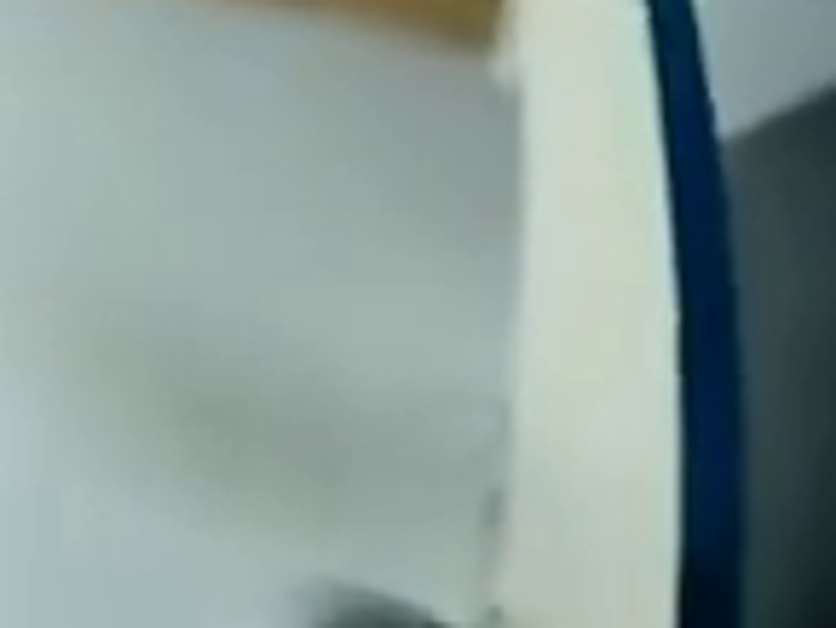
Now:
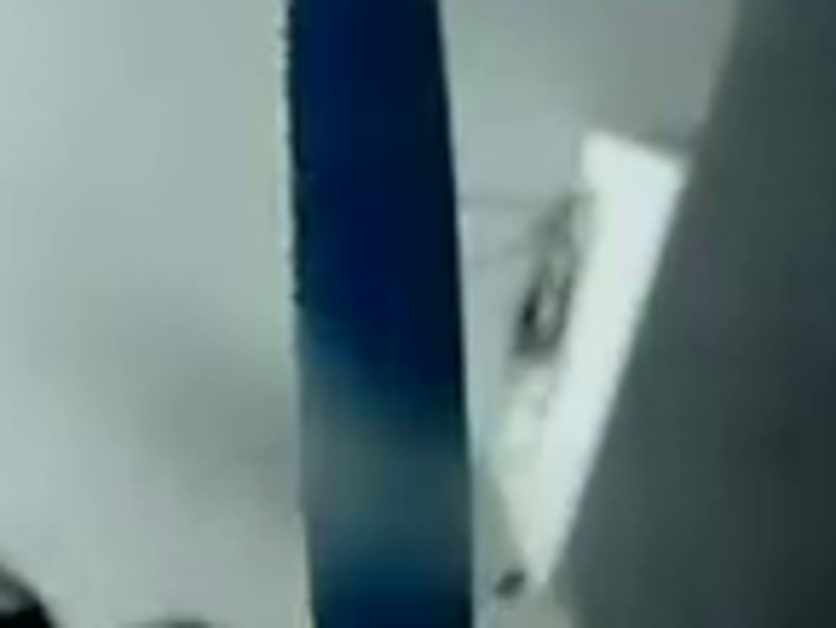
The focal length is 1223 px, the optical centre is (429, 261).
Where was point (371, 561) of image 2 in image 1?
moved
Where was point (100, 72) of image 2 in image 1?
[73, 294]
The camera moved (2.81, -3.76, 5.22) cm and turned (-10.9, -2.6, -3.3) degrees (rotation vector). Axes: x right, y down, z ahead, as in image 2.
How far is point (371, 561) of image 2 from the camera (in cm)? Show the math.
Same point in image 1: it moved, so can't triangulate
Estimated depth ≈ 7.3 cm
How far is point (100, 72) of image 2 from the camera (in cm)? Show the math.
Same point in image 1: (73, 294)
Lens distortion: too large to triangulate
Estimated depth ≈ 145.4 cm
